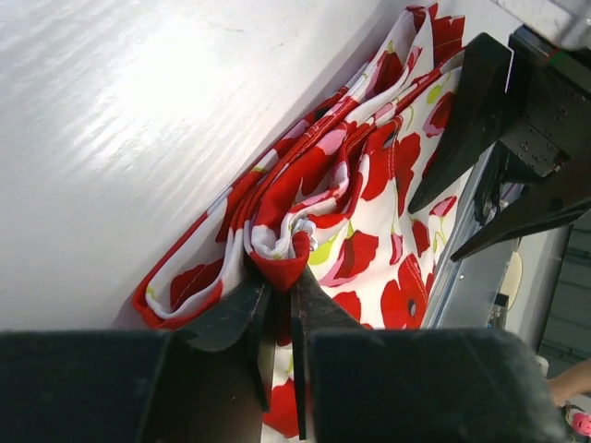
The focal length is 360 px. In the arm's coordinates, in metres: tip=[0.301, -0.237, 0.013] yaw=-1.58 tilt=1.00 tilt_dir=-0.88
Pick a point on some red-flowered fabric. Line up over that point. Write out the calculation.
Red-flowered fabric: at (320, 203)
Going straight down, the gripper lands at: (277, 263)
Error right in the picture ≈ 0.017 m
Error up in the picture ≈ 0.024 m
Picture right, in the arm's axes = (cos(yaw), sin(yaw)) = (cos(-1.58), sin(-1.58)) = (-0.009, -1.000)
Picture up, in the arm's axes = (-sin(yaw), cos(yaw)) = (1.000, -0.009)
Move = error right × picture right + error up × picture up = 0.017 × (-0.009, -1.000) + 0.024 × (1.000, -0.009) = (0.024, -0.017) m
Goal = tip + move = (0.301, -0.237) + (0.024, -0.017) = (0.325, -0.254) m
Distance to move = √(0.024² + (-0.017)²) = 0.029 m
Lined up before moving (within 0.02 m)? 0.029 ≥ 0.02, so no
